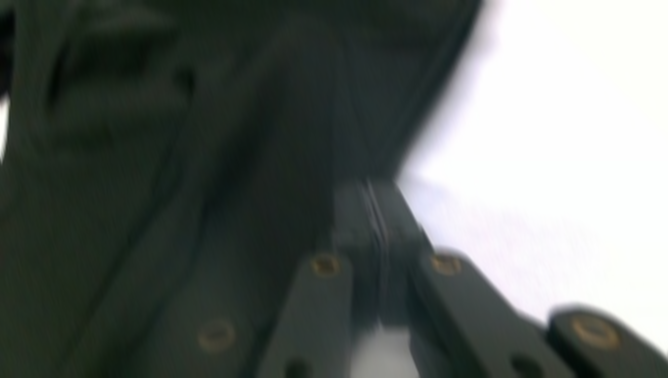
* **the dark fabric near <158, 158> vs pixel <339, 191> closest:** Pixel <339, 191>
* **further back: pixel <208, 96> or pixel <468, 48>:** Pixel <208, 96>
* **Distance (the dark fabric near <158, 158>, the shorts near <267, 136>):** 5 cm
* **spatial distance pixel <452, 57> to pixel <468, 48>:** 1 cm
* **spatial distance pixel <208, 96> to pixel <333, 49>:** 6 cm
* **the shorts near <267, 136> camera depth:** 13 cm
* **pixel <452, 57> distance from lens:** 12 cm
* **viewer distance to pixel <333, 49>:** 14 cm
